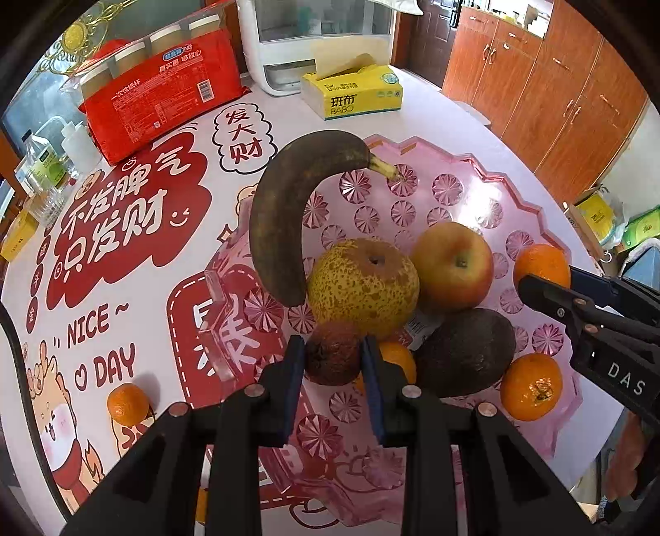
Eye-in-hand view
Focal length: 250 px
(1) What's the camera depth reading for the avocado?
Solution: 13.4 cm
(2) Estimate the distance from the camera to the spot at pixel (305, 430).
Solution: 12.0 cm
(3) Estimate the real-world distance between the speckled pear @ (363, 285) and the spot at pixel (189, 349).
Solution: 15.4 cm
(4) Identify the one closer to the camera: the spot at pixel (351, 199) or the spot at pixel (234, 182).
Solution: The spot at pixel (351, 199)
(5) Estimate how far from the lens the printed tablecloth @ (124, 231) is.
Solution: 23.8 cm
